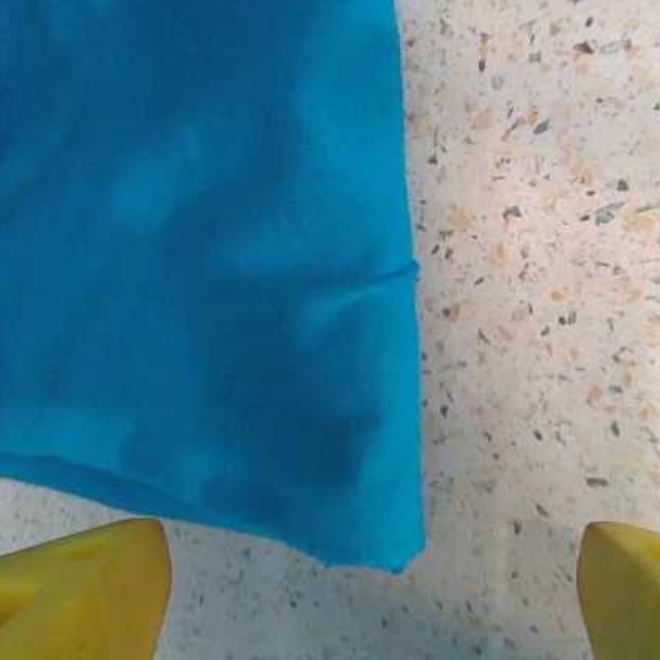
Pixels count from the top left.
Q: Determine how far the end effector tips are from the blue cloth at <136, 230>.
A: 4.3 inches.
